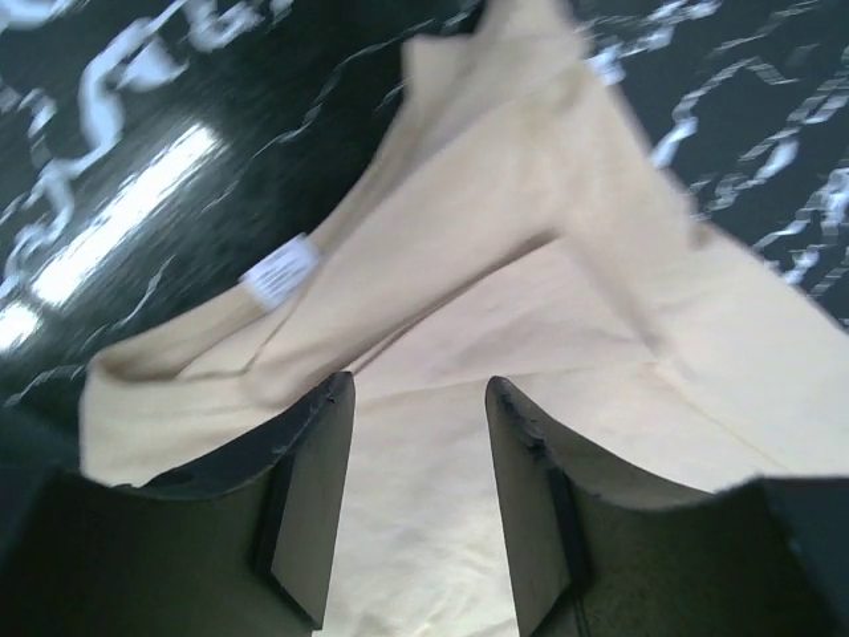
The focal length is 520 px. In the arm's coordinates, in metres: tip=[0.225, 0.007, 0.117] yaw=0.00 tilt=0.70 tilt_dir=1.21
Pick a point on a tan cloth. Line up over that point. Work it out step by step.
Tan cloth: pixel (528, 252)
Going straight down, the gripper lands at: (362, 319)
Offset right in the image ≈ 0.085 m
Offset up in the image ≈ 0.029 m
Image right, in the arm's axes = (cos(yaw), sin(yaw)) = (cos(0.00), sin(0.00)) = (1.000, 0.000)
Image up, in the arm's axes = (-sin(yaw), cos(yaw)) = (0.000, 1.000)
Move = offset right · image right + offset up · image up = 0.085 · (1.000, 0.000) + 0.029 · (0.000, 1.000) = (0.085, 0.029) m
New position = tip + move = (0.225, 0.007) + (0.085, 0.029) = (0.310, 0.036) m
Length of the move = √(0.085² + 0.029²) = 0.090 m
Lined up before moving (within 0.02 m)? 0.090 ≥ 0.02, so no
